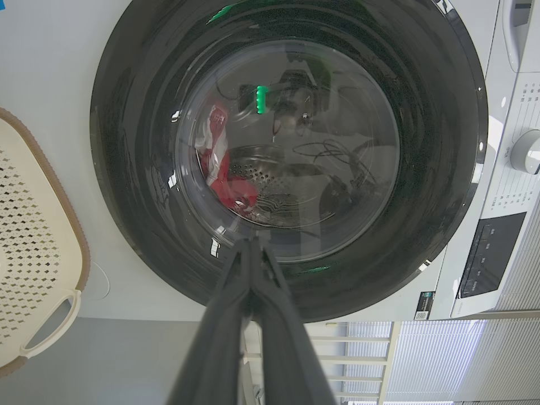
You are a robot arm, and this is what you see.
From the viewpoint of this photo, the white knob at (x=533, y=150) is 35.1 cm away.
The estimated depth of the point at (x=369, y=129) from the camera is 35.2 cm.
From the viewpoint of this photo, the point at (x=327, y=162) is 38.5 cm away.
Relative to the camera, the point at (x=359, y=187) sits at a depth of 38.2 cm.
